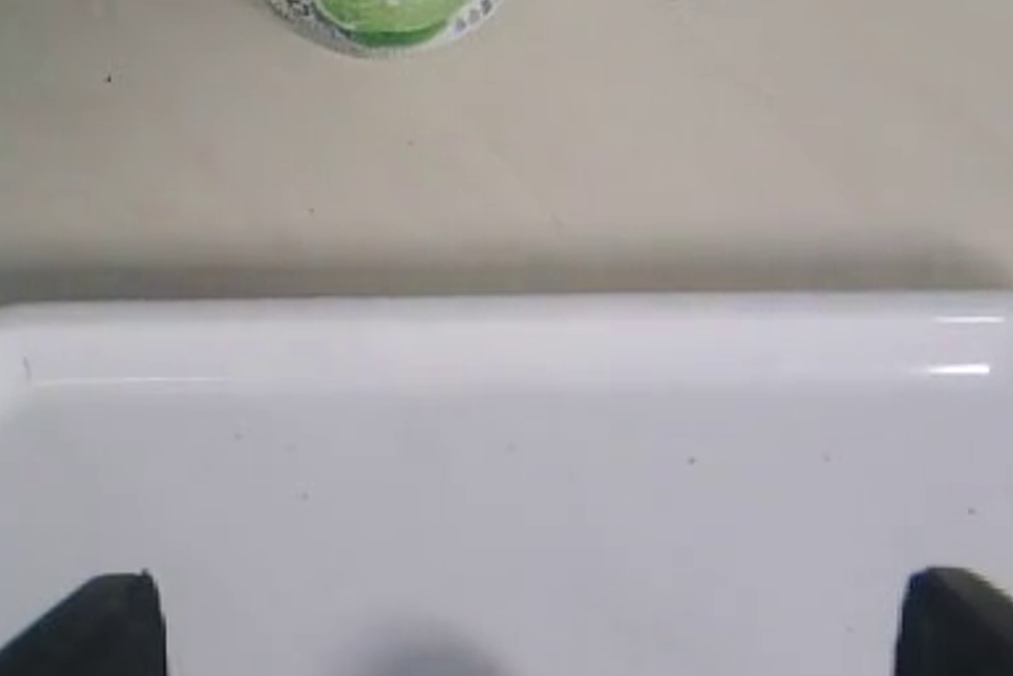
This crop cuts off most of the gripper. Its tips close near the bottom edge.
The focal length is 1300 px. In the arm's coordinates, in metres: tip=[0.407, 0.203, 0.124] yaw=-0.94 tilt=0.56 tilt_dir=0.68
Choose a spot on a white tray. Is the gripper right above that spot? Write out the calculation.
White tray: at (737, 466)
Going straight down, the gripper lands at: (532, 618)
Gap right in the image ≈ 0.042 m
Gap up in the image ≈ 0.031 m
Image right, in the arm's axes = (cos(yaw), sin(yaw)) = (cos(-0.94), sin(-0.94)) = (0.590, -0.808)
Image up, in the arm's axes = (-sin(yaw), cos(yaw)) = (0.808, 0.590)
Move = gap right · image right + gap up · image up = 0.042 · (0.590, -0.808) + 0.031 · (0.808, 0.590) = (0.050, -0.016) m
New position = tip + move = (0.407, 0.203) + (0.050, -0.016) = (0.457, 0.187) m
Length of the move = √(0.050² + (-0.016)²) = 0.052 m
Lined up (within 0.02 m)? 0.052 ≥ 0.02, so no
